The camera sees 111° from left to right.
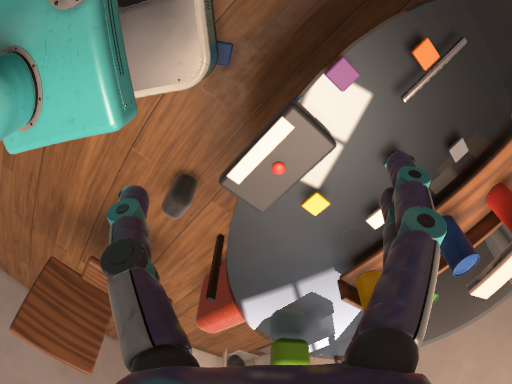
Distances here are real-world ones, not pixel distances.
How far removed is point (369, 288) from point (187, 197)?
2.942 feet

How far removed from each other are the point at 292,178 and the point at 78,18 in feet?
1.30

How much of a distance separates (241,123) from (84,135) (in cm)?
90.2

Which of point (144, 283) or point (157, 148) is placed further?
point (157, 148)

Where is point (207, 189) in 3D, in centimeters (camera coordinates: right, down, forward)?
(-26.0, -1.3, 139.6)

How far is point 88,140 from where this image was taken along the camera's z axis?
122.6 centimetres

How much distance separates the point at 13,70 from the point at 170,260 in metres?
1.68

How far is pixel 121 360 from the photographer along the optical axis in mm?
2683

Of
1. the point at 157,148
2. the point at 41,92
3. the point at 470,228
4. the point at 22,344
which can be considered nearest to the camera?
the point at 41,92

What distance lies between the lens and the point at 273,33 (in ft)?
3.10

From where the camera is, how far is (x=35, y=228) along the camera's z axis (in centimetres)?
165.9

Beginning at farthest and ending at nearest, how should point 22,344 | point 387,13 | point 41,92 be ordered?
point 22,344
point 387,13
point 41,92

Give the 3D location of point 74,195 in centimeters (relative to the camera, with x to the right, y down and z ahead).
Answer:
(-118.8, 2.3, 144.5)

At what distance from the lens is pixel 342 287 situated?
0.57m

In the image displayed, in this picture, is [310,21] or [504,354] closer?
[310,21]

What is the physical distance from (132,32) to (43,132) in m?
0.62

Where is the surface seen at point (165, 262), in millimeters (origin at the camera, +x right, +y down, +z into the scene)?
(-647, 504, 1764)

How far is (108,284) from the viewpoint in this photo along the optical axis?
0.232 feet

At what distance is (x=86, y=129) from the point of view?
1.053 ft

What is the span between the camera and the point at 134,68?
2.630 feet

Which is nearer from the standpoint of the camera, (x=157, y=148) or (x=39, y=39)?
(x=39, y=39)

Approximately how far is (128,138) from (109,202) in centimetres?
49.0

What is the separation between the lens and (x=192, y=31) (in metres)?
0.74
